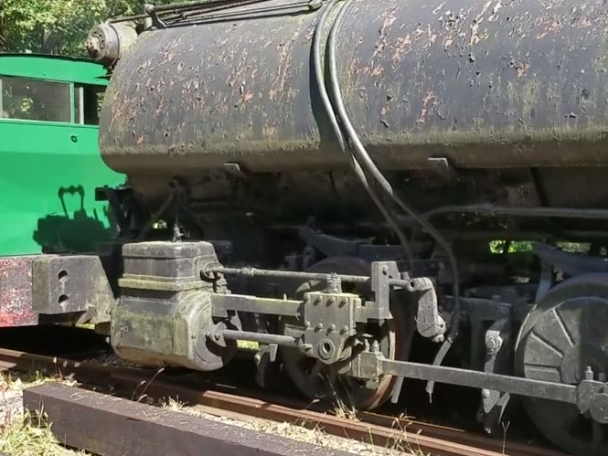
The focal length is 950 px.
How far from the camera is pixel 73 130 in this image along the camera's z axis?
8.89 metres

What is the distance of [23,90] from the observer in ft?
27.6

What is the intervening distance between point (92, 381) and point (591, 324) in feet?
13.3

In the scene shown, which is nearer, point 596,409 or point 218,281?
point 596,409

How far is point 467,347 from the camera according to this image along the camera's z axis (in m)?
5.47

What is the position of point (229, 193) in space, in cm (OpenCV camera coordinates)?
(-51, -23, 653)

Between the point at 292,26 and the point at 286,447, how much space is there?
2.66 m

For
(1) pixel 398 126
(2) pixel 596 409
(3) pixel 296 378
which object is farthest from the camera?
(3) pixel 296 378

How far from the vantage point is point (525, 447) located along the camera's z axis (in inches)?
193

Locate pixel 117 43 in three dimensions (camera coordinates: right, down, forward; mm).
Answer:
(-1361, -1353, 7131)

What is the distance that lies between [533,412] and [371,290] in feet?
3.71

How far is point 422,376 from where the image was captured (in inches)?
202

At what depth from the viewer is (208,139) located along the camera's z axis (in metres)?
6.09

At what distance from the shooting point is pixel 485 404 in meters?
4.97

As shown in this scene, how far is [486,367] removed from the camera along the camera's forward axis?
4.97 m

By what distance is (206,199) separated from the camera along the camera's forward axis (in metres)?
6.72

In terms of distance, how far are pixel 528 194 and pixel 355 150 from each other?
0.99 metres

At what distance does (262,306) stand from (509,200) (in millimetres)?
1622

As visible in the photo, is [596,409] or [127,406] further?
[127,406]

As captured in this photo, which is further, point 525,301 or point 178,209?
point 178,209

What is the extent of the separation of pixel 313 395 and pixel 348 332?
92 cm

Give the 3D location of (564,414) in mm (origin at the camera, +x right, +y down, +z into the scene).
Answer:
(1339, 960, 4814)

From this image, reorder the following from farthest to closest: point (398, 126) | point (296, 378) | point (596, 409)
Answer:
1. point (296, 378)
2. point (398, 126)
3. point (596, 409)
